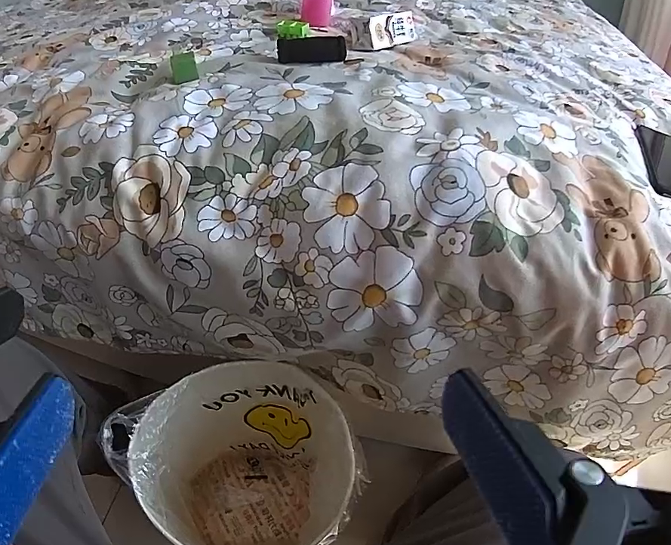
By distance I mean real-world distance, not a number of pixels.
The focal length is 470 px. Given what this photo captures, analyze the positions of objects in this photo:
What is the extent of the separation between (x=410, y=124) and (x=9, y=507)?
0.413m

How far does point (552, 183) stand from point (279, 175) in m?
0.250

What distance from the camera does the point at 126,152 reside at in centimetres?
39.8

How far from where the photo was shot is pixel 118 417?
44.3 centimetres

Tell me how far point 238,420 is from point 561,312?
0.454m

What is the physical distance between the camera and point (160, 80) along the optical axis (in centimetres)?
50.1

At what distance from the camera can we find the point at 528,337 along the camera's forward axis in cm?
37.0

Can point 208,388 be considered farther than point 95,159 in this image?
Yes

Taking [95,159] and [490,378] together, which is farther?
[490,378]

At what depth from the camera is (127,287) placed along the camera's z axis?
1.463 feet

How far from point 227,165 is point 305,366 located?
0.255 m

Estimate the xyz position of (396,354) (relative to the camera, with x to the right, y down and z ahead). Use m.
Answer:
(0.057, 0.074, 0.416)

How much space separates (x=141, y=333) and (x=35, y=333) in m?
0.182

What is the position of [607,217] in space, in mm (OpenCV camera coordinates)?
(251, -46, 368)

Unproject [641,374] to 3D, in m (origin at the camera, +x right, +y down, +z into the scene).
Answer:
(0.292, 0.097, 0.359)

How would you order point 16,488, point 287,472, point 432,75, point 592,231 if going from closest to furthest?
point 16,488
point 592,231
point 432,75
point 287,472

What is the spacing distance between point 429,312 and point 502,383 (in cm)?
13.8

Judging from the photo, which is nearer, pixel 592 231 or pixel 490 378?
pixel 592 231

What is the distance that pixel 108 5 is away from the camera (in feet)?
2.655

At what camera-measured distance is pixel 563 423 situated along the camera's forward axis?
43.2cm

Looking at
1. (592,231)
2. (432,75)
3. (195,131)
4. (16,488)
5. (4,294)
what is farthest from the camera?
(432,75)

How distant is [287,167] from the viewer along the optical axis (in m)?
0.389

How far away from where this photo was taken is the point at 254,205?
1.270 ft
